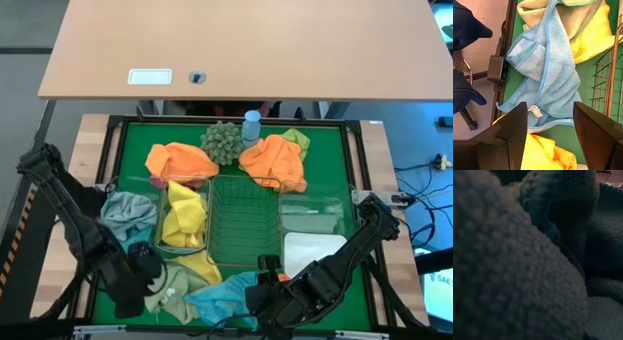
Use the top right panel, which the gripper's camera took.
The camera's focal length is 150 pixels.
Estimate the camera's range to the blue towel near (543, 78).
(A) 0.122 metres
(B) 0.484 metres
(C) 0.243 metres
Answer: (C) 0.243 metres
